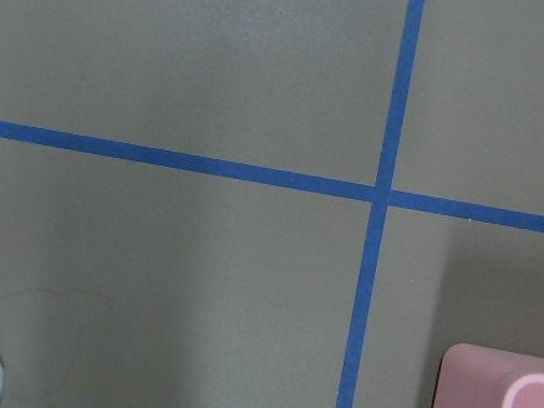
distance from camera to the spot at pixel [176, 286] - 35 cm
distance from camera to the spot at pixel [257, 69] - 36 cm
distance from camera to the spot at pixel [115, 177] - 35 cm
